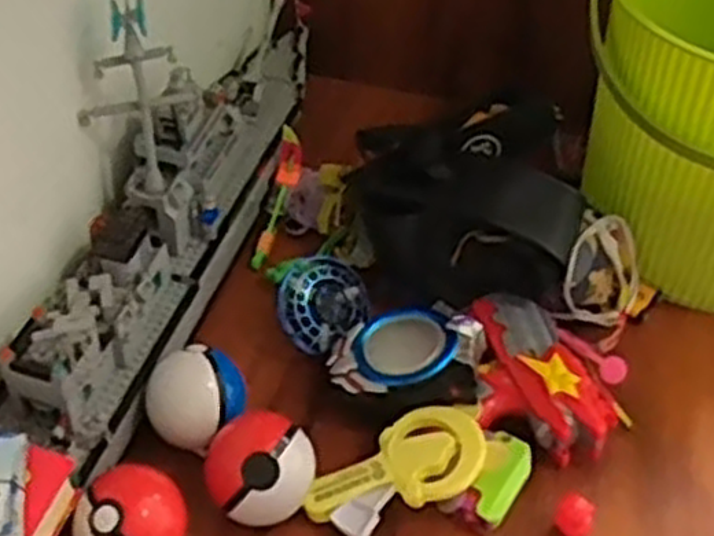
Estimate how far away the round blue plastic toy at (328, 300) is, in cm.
80.3
